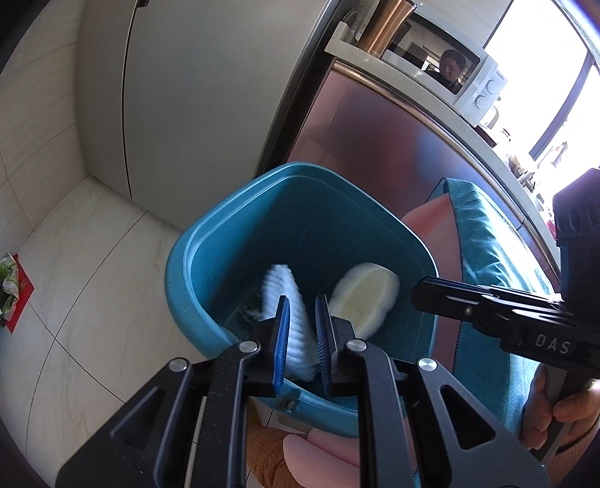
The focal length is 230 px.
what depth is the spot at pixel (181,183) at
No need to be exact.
~25 in

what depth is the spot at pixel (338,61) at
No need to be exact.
~15 in

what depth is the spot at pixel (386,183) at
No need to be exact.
~22 in

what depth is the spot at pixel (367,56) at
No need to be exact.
~14 in

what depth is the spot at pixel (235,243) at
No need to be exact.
~8 in

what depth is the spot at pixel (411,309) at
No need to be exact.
~8 in

